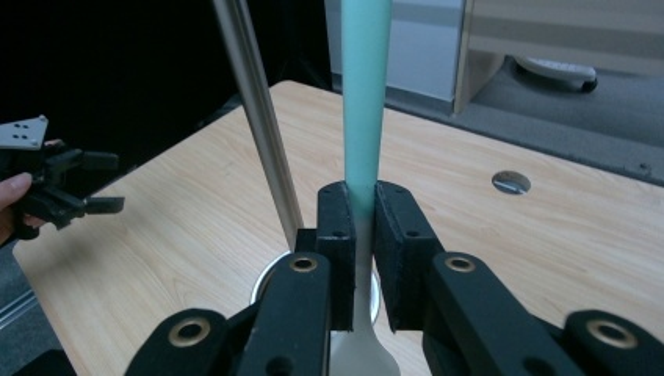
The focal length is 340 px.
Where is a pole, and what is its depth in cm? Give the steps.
Position in the image: (259, 118)
Endpoints: (249, 126), (276, 118)
Size in pixels = sqrt((276 - 249)^2 + (126 - 118)^2) = 28 px
Real size: about 1.9 cm
Distance from the camera = focal length * real size / size in pixels = 340 * 1.9 / 28 = 23.1 cm
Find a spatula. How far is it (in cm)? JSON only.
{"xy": [364, 118], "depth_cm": 8.6}
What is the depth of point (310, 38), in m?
1.592
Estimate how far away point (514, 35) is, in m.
1.302
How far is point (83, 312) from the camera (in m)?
0.413
